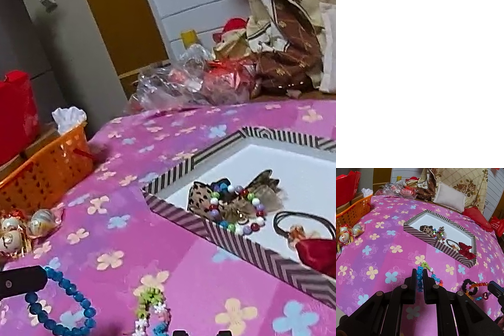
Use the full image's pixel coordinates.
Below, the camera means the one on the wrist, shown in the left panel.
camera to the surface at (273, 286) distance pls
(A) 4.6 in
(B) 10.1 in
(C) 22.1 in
(B)
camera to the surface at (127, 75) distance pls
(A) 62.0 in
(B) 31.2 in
(A)
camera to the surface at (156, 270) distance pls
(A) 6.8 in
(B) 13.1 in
(B)
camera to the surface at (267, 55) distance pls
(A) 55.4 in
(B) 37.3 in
(B)
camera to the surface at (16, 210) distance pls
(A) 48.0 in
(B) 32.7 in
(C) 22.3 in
(C)
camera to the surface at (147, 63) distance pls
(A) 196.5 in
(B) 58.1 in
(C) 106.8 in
(B)
